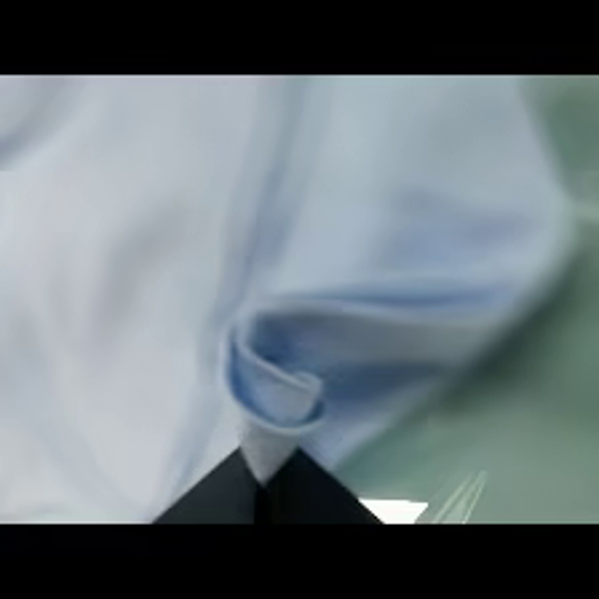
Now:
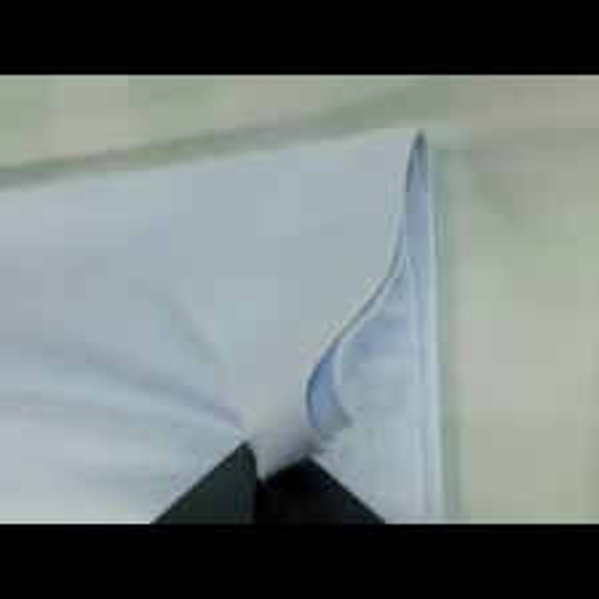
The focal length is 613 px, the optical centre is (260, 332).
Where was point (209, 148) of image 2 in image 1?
out of view
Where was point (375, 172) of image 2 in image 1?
out of view
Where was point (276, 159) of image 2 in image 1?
out of view
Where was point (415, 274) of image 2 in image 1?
out of view
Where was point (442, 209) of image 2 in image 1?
out of view
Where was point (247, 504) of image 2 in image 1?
on the gripper
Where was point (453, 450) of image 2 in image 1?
out of view
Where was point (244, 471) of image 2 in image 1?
on the gripper
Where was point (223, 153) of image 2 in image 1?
out of view
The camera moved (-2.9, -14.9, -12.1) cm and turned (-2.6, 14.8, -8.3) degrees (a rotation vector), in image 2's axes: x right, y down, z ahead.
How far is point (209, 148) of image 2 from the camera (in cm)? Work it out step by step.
Same point in image 1: out of view, so can't triangulate
Depth ≈ 23.2 cm
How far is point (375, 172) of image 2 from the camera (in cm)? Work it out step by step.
Same point in image 1: out of view, so can't triangulate
Depth ≈ 20.5 cm
